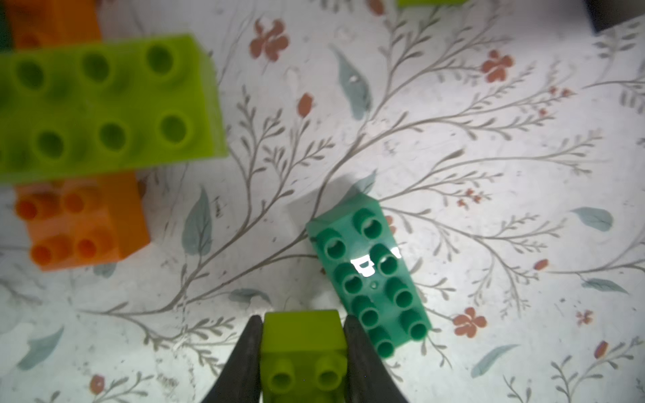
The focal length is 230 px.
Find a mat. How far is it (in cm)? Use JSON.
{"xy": [488, 139], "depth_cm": 10.6}
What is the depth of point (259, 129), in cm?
10.0
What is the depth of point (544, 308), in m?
0.122
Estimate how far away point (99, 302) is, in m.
0.110
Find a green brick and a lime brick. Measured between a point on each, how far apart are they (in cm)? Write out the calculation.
Green brick: at (370, 279), depth ≈ 9.4 cm
Lime brick: at (302, 343), depth ≈ 7.5 cm
Offset in the image plane ≈ 3.1 cm
Depth offset = 9.4 - 7.5 = 1.9 cm
Total distance = √(offset in the image plane² + depth offset²) = √(3.1² + 1.9²) = 3.6 cm
